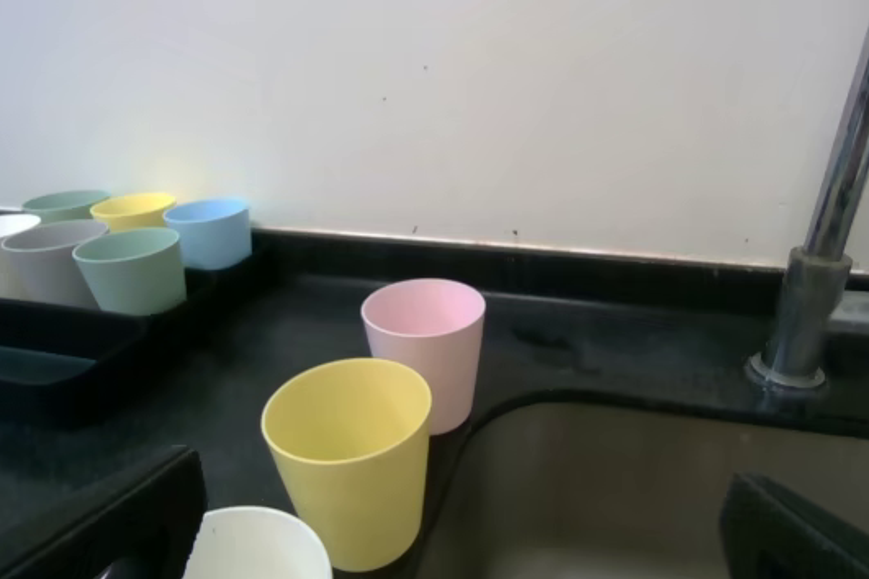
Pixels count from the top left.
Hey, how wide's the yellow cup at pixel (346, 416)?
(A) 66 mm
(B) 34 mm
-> (A)
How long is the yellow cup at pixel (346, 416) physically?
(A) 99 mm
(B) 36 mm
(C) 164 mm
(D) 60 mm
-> (A)
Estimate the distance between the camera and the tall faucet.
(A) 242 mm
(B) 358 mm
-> (B)
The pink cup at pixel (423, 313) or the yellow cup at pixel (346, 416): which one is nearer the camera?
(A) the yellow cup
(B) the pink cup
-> (A)
